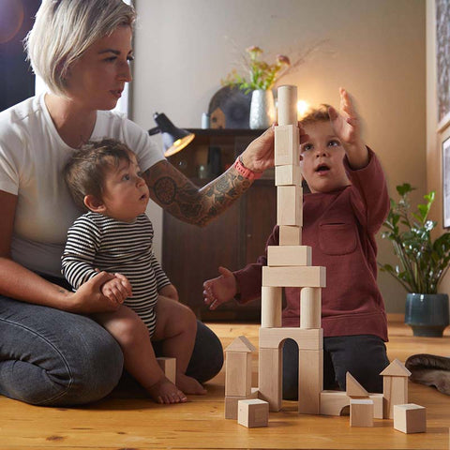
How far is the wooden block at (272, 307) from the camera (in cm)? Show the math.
Endpoints: (271, 286), (271, 328)
Physical size ≈ 7.7 cm
Size in the image = 328 − 286 = 42 px
Focal length ≈ 650 px
Depth = focal length × physical size ÷ size in the image = 650 × 7.7 ÷ 42 = 119.2 cm
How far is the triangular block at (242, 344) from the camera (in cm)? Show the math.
Endpoints: (227, 347), (255, 349)
Physical size ≈ 5.1 cm
Size in the image = √((255 − 227)² + (349 − 347)²) = 28 px
Depth = focal length × physical size ÷ size in the image = 650 × 5.1 ÷ 28 = 118.4 cm
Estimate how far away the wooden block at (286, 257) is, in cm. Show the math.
Endpoints: (267, 256), (311, 256)
Physical size ≈ 8.1 cm
Size in the image = 311 − 267 = 44 px
Depth = focal length × physical size ÷ size in the image = 650 × 8.1 ÷ 44 = 119.7 cm
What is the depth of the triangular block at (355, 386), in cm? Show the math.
Endpoints: (346, 374), (368, 397)
Physical size ≈ 5.9 cm
Size in the image = √((368 − 346)² + (397 − 374)²) = 32 px
Depth = focal length × physical size ÷ size in the image = 650 × 5.9 ÷ 32 = 119.8 cm
